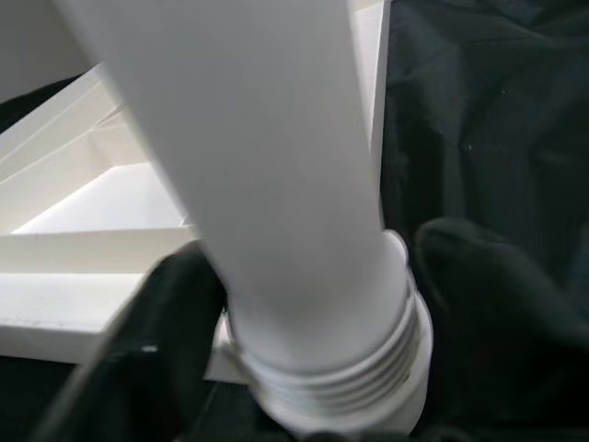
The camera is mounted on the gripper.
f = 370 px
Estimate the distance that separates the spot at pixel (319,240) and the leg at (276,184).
0.5 inches
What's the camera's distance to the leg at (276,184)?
2.3 inches
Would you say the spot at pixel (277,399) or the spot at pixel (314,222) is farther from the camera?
The spot at pixel (277,399)
